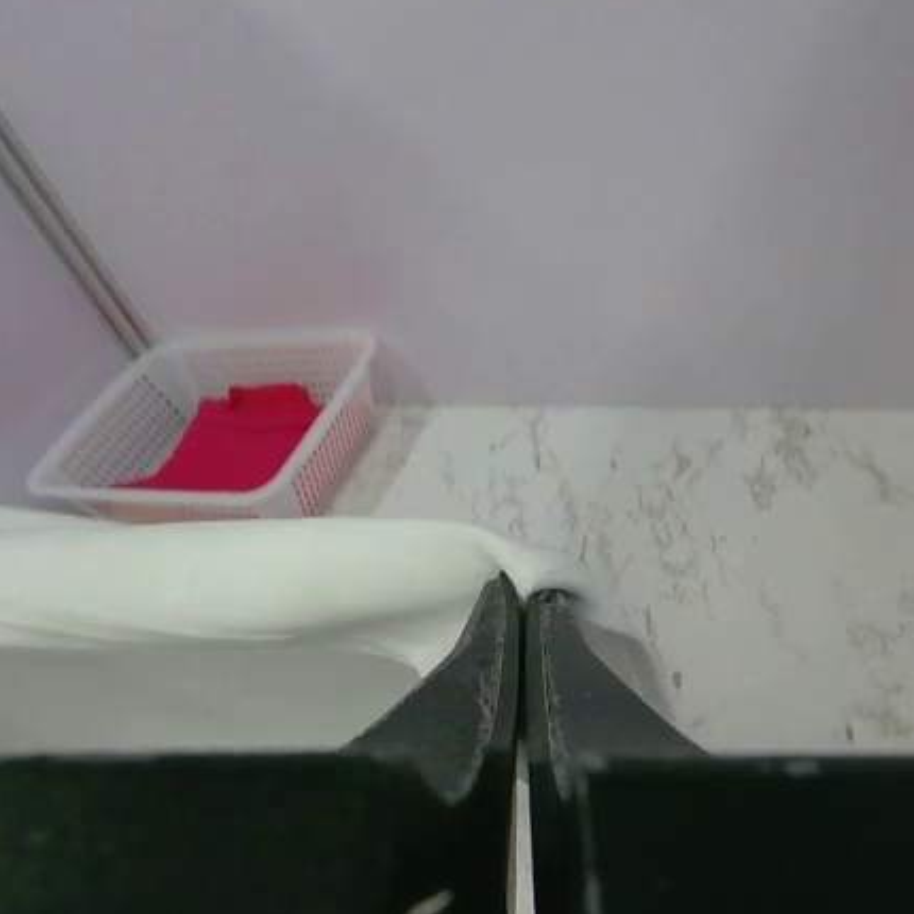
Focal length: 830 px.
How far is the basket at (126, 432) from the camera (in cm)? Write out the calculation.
Real size: about 34.9 cm
Opposite edges: (67, 432), (373, 421)
Size in pixels = sqrt((373 - 67)^2 + (432 - 421)^2) = 306 px
Distance = focal length * real size / size in pixels = 830 * 34.9 / 306 = 94.7 cm
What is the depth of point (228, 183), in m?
0.825
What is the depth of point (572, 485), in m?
0.815
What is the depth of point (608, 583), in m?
0.717
